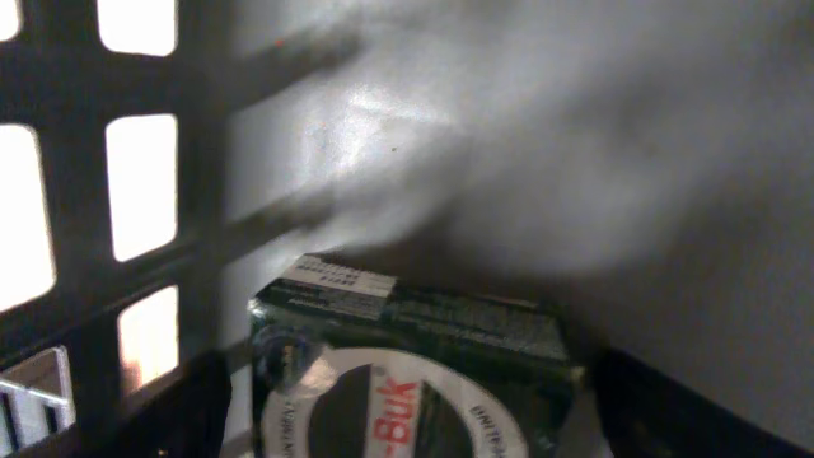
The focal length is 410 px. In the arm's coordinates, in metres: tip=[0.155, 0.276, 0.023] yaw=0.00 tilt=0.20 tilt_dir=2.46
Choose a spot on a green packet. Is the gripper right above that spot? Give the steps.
Green packet: pixel (405, 369)
Where the gripper would land: (405, 375)
Error right in the picture ≈ 0.003 m
Error up in the picture ≈ 0.013 m
Picture right, in the arm's axes = (cos(yaw), sin(yaw)) = (cos(0.00), sin(0.00)) = (1.000, 0.000)
Picture up, in the arm's axes = (-sin(yaw), cos(yaw)) = (0.000, 1.000)
Move = error right * picture right + error up * picture up = 0.003 * (1.000, 0.000) + 0.013 * (0.000, 1.000) = (0.003, 0.013) m
Target = tip + move = (0.155, 0.276) + (0.003, 0.013) = (0.158, 0.289) m
Length of the move = sqrt(0.003^2 + 0.013^2) = 0.013 m
Lined up (within 0.02 m)? 0.013 < 0.02, so yes
